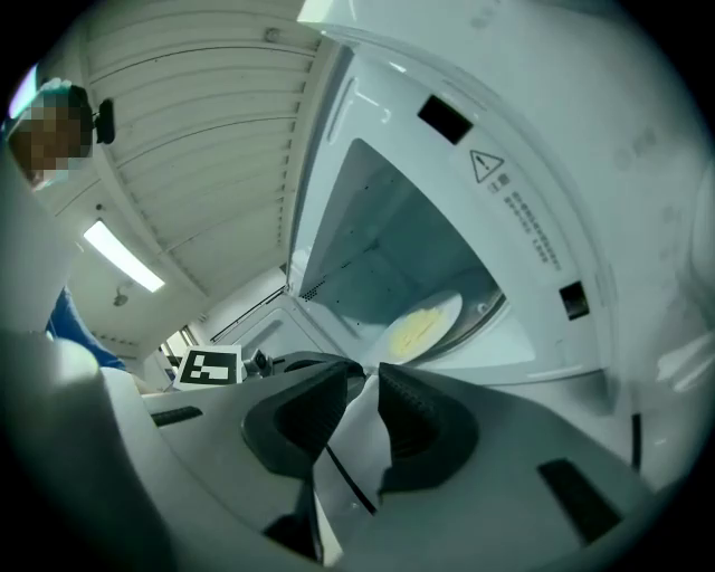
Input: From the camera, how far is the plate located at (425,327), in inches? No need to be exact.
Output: 8
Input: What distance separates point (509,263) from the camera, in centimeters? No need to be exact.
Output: 6
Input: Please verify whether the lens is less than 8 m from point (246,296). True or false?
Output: true
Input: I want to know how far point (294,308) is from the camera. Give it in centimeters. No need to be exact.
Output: 30
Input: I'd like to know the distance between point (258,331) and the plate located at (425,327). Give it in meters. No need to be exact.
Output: 0.27
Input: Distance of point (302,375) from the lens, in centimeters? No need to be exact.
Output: 8
